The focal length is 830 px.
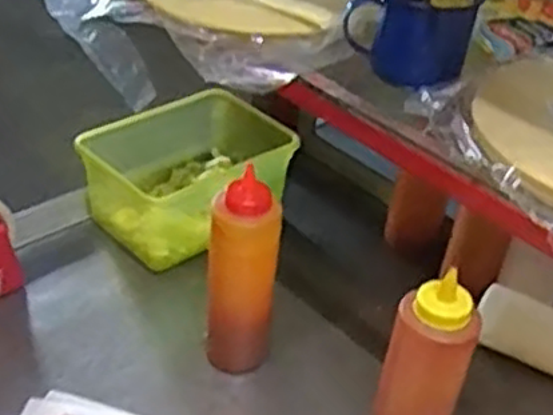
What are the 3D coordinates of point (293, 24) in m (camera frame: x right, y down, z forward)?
(0.013, -0.151, 0.703)

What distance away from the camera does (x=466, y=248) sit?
34.25 inches

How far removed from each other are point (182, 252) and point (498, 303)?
0.334 m

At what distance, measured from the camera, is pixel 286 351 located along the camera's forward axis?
809 millimetres

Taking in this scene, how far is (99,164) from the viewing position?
92.5 centimetres

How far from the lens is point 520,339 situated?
0.804m

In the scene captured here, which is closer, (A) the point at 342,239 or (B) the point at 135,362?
(B) the point at 135,362

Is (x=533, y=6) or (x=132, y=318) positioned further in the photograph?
(x=132, y=318)

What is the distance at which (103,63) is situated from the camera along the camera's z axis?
2.426 ft

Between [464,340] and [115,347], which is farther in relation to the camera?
[115,347]

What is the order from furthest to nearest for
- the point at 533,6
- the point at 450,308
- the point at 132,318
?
the point at 132,318 → the point at 533,6 → the point at 450,308

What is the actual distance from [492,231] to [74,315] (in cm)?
43.6

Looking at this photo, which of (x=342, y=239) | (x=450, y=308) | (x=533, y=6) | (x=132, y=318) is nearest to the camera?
(x=450, y=308)

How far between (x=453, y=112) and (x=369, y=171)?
0.605 m

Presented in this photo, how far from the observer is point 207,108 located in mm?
996

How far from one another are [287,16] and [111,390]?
373mm

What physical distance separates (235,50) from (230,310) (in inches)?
8.80

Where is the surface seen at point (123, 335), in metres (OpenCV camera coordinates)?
(-0.152, 0.127, 0.806)

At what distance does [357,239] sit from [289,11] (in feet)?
1.092

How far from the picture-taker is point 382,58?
25.32 inches

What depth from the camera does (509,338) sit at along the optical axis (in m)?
0.797

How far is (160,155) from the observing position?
1005 mm

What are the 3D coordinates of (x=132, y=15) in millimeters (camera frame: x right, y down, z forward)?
(-121, -160, 703)
